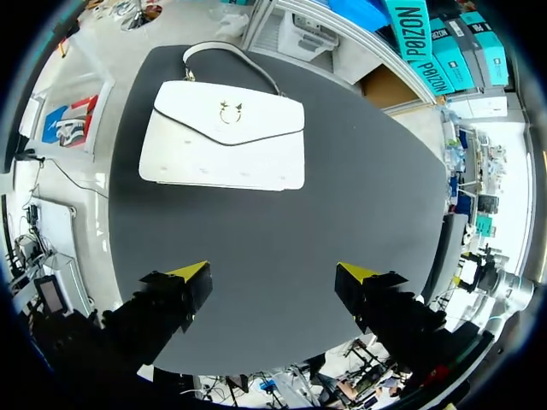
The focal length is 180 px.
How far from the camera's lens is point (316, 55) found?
2.707ft

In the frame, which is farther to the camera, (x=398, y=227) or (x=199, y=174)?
(x=398, y=227)

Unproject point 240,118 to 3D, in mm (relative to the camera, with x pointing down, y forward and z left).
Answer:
(-97, 190, 37)

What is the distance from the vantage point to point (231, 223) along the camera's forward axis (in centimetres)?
25.8

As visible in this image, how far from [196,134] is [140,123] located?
117 mm

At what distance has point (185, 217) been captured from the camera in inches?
9.19

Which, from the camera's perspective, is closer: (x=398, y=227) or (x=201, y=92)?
(x=201, y=92)

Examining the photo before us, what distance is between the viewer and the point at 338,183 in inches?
12.57

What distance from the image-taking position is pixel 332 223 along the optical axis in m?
0.32

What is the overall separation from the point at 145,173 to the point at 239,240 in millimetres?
164

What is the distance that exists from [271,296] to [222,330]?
0.388 ft

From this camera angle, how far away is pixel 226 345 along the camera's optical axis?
0.902ft

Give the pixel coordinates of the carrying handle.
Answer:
(223, 46)

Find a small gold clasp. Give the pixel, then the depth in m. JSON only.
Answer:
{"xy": [228, 110], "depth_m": 0.185}

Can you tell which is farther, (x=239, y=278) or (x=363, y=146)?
(x=363, y=146)

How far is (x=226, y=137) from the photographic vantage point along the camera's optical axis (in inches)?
7.35

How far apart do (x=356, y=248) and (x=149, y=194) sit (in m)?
0.40

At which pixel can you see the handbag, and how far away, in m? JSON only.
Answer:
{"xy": [224, 136], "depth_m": 0.186}

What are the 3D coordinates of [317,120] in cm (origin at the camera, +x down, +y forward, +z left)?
(-14.6, 29.1, -7.9)

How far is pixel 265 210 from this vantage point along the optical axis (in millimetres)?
275
